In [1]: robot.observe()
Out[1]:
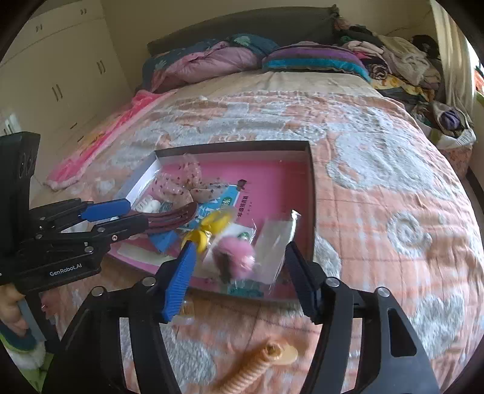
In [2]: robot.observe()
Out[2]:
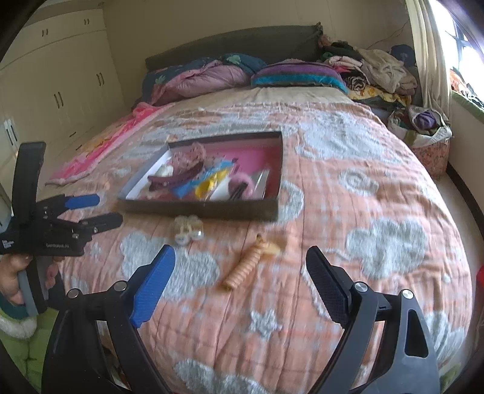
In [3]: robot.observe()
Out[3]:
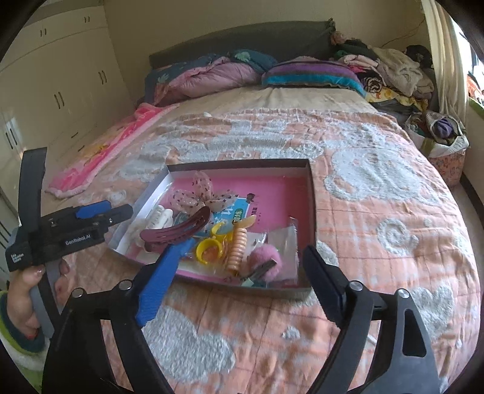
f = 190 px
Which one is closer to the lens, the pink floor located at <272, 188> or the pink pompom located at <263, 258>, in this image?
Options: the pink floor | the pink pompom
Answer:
the pink pompom
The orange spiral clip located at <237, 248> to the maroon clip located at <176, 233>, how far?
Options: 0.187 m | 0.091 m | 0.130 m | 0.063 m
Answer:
0.091 m
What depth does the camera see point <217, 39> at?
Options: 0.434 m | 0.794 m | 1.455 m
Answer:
1.455 m
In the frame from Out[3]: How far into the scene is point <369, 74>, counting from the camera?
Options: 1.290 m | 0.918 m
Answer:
0.918 m
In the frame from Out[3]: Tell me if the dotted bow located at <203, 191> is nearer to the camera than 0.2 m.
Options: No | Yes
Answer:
No
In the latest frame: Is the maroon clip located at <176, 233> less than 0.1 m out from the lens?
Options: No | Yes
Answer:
No
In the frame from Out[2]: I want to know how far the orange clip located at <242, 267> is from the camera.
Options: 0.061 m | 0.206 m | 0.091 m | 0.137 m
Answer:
0.206 m
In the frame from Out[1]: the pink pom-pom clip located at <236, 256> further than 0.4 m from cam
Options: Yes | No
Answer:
No
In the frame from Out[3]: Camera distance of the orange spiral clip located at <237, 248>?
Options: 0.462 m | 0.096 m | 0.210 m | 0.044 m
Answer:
0.210 m
